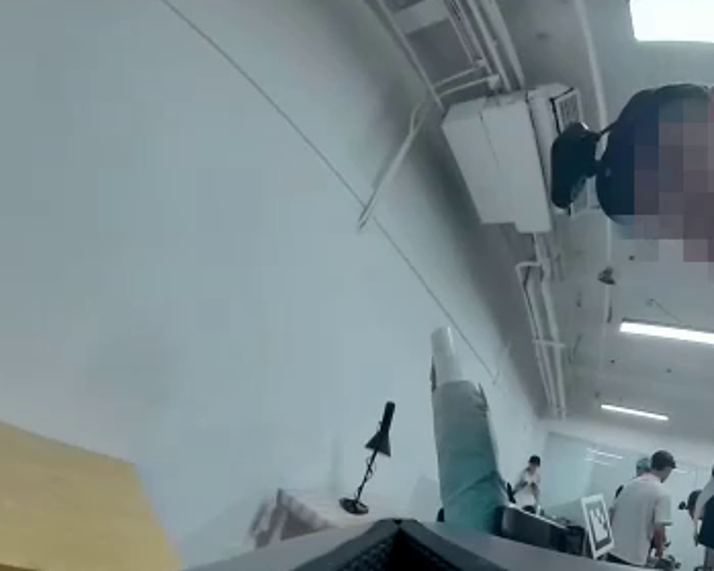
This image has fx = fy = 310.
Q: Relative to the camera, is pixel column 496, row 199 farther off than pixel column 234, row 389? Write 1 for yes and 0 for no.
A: 1
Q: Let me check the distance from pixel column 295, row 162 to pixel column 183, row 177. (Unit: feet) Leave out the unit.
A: 1.6
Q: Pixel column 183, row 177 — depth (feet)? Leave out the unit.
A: 3.3
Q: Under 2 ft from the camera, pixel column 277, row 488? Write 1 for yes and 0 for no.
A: 0
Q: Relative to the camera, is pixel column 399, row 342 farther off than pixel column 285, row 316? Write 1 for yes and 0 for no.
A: 1
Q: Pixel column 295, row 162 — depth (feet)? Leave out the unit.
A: 4.4
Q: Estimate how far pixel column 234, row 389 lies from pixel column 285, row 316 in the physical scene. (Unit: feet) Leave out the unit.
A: 1.2
